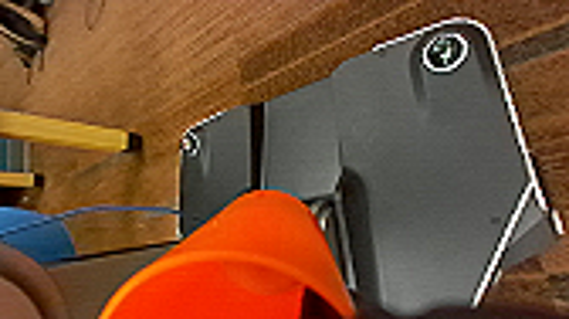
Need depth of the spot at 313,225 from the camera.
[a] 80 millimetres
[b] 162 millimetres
b
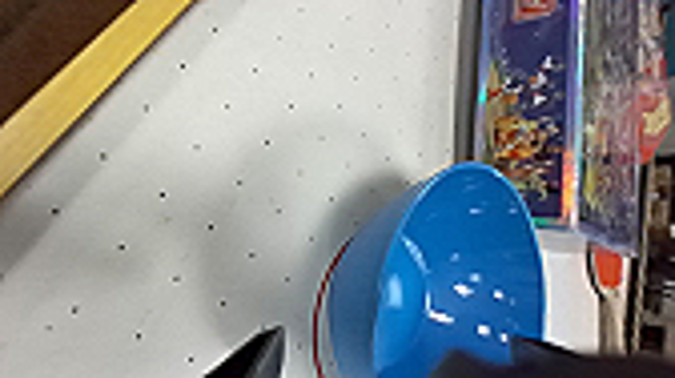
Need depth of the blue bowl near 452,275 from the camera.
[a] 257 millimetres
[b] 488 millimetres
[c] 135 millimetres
a
